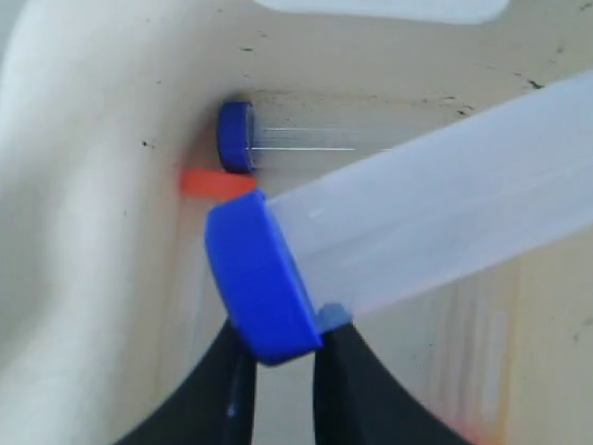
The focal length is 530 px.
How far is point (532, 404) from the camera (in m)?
0.244
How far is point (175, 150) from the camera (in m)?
0.245
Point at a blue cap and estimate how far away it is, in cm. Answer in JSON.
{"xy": [236, 115], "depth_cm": 24.7}
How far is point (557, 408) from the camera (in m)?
0.240
